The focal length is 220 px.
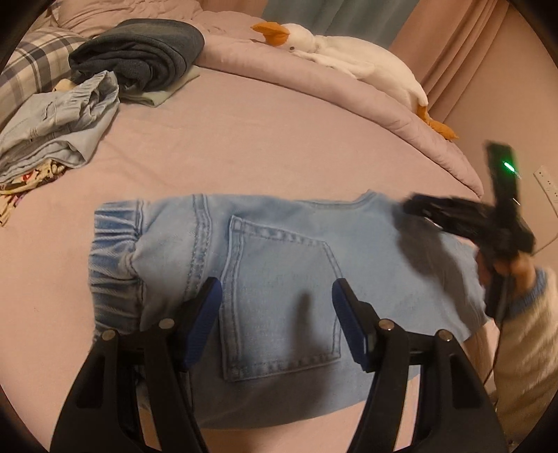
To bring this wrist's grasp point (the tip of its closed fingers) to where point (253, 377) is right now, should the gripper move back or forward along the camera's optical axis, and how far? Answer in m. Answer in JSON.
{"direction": "back", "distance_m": 0.031}

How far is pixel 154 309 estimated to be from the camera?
0.095m

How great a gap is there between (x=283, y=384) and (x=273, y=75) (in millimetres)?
493

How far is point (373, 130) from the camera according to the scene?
1.398 feet

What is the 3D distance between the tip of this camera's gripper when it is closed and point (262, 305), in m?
0.016

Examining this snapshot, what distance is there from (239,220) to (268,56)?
1.369 ft

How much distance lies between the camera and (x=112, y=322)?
83 millimetres

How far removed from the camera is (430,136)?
1.682ft

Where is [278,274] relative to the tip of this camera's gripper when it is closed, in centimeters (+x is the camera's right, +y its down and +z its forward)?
(0.0, -0.6, 0.6)

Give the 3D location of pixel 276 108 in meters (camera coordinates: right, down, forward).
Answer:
(-0.004, -0.197, 0.314)

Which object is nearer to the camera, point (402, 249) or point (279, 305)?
point (279, 305)

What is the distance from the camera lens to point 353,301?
0.091 m

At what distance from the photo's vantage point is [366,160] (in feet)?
1.038

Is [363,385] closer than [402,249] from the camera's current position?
Yes

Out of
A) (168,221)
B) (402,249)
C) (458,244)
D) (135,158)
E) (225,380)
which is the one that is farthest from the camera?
(458,244)

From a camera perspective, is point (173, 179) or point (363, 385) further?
point (173, 179)

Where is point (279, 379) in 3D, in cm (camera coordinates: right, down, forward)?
(0.0, 8.9, 10.4)

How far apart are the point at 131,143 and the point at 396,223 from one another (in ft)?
1.017

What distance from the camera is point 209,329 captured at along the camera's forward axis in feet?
0.285

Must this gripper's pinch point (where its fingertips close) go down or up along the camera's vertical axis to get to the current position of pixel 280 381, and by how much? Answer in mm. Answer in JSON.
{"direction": "down", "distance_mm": 55}

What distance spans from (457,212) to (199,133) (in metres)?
0.295

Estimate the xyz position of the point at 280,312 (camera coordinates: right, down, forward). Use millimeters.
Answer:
(1, 51, 124)

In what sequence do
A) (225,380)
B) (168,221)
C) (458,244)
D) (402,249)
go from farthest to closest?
(458,244), (402,249), (168,221), (225,380)

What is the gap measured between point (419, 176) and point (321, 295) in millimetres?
399

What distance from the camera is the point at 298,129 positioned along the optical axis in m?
0.296

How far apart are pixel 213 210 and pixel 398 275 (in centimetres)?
18.1

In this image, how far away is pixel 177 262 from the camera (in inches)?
4.29
